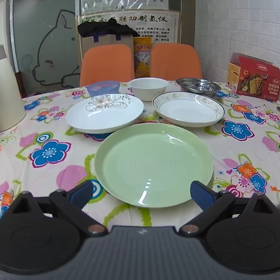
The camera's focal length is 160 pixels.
Seen from the camera, the green plate @ [153, 164] lies at a depth of 25 cm.
Between the white blue-rimmed plate @ [188, 108] and the surface at [118, 41], the one closer to the camera is the white blue-rimmed plate @ [188, 108].
Between the surface at [187, 188] and the surface at [168, 24], the greater distance from the camera belongs to the surface at [168, 24].
